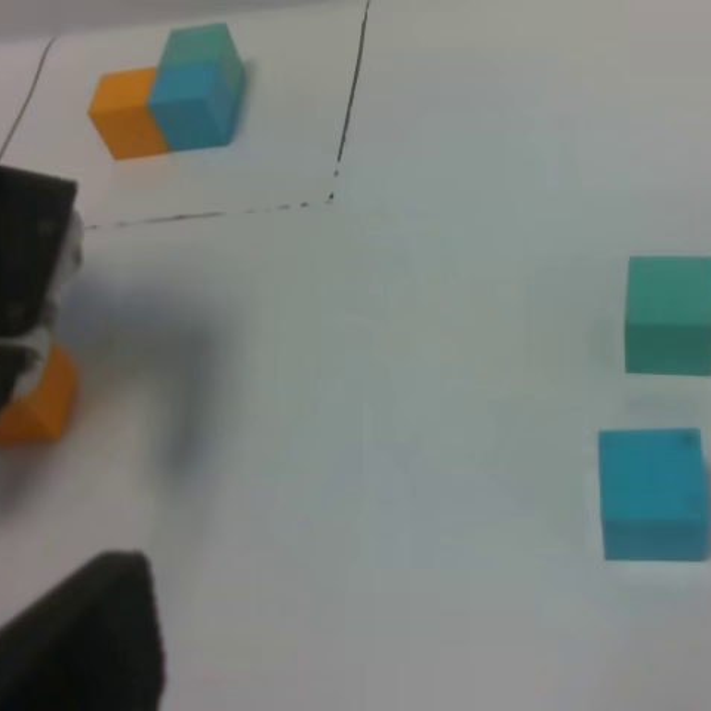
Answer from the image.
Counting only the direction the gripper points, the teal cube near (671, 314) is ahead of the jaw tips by 27 centimetres.
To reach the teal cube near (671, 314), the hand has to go right.
